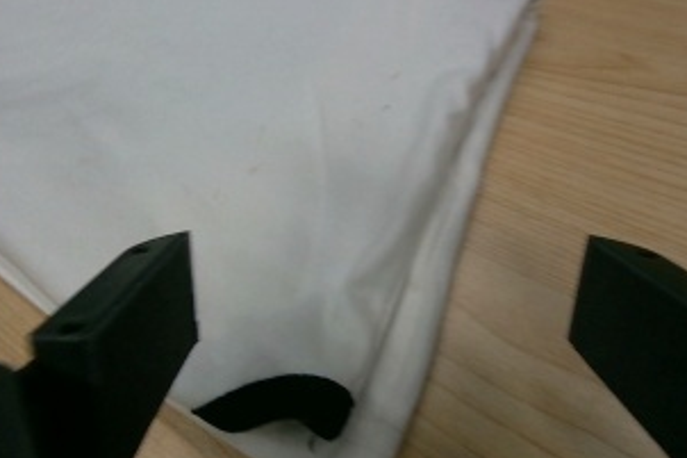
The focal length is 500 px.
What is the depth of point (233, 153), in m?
0.17
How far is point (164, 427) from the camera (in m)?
0.13
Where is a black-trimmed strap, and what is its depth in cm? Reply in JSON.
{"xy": [303, 397], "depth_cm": 11.2}
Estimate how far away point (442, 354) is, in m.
0.13
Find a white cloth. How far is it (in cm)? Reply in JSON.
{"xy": [112, 101], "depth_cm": 19.2}
